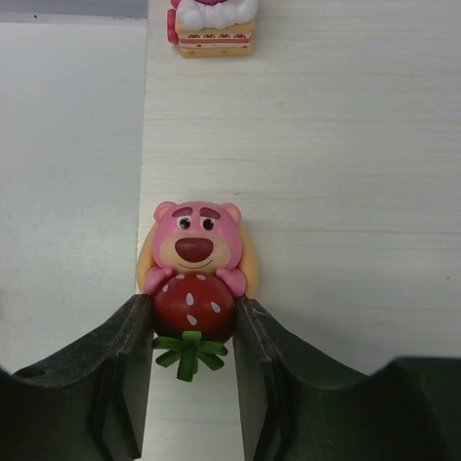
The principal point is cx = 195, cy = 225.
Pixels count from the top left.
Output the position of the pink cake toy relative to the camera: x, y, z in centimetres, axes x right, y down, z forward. (0.8, -9.0, 17.0)
